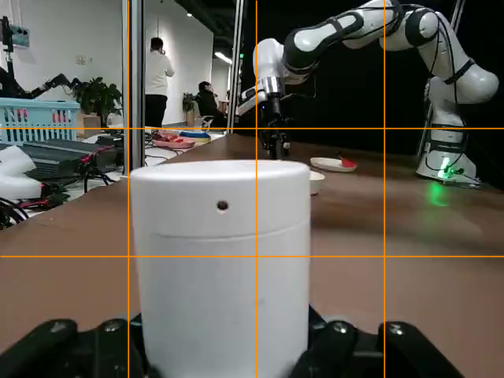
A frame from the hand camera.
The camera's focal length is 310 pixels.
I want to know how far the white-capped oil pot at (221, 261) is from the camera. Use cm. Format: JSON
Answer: {"estimate_cm": 8.0}
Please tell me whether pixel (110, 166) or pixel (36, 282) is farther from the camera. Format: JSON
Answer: {"estimate": "pixel (110, 166)"}
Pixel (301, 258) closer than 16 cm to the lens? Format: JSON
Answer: {"estimate": true}
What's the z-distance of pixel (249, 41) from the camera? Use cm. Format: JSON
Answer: {"estimate_cm": 176.4}
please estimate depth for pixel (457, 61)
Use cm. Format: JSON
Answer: {"estimate_cm": 105.2}
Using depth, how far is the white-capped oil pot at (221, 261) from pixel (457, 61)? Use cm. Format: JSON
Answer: {"estimate_cm": 129.9}
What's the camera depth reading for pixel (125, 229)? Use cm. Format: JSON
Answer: {"estimate_cm": 51.6}
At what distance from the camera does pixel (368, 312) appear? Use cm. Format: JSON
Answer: {"estimate_cm": 36.4}
